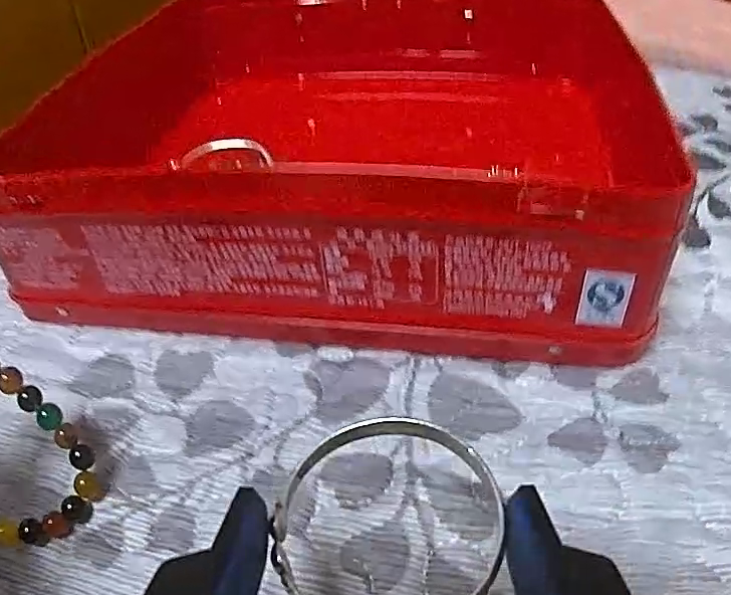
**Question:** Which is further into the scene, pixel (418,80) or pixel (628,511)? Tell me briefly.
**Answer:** For pixel (418,80) versus pixel (628,511), the deeper object is pixel (418,80).

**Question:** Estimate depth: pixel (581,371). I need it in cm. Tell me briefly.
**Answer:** The distance between the lens and pixel (581,371) is 18.9 centimetres.

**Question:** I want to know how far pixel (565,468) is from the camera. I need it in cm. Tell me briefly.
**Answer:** Looking through the camera, pixel (565,468) is about 16.3 centimetres away.

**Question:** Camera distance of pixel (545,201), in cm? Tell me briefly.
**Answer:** Measured from the camera, pixel (545,201) is 15.3 centimetres away.

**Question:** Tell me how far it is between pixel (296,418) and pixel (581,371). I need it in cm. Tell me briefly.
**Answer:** The Euclidean distance from pixel (296,418) to pixel (581,371) measures 9.1 centimetres.

